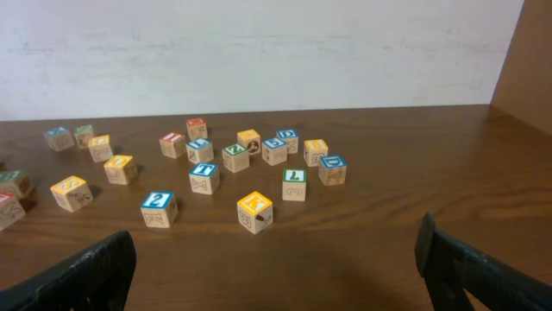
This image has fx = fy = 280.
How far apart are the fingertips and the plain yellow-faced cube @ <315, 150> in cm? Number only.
33.2
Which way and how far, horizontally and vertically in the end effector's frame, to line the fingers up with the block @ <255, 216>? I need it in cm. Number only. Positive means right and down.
(-2.0, 11.6)
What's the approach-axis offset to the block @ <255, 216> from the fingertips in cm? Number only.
17.7
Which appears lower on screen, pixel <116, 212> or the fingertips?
the fingertips
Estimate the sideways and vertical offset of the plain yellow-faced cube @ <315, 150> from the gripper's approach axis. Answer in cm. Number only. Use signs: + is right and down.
(6.0, 9.8)
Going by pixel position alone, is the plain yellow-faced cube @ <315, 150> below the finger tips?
no
